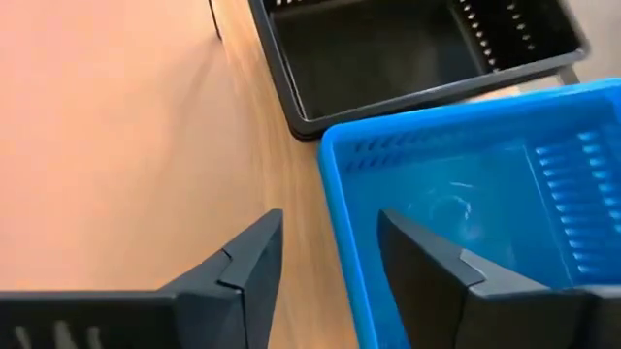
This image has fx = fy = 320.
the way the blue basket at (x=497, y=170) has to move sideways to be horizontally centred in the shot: left.
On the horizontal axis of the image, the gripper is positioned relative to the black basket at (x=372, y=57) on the left.
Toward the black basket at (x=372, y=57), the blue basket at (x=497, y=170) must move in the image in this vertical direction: up.
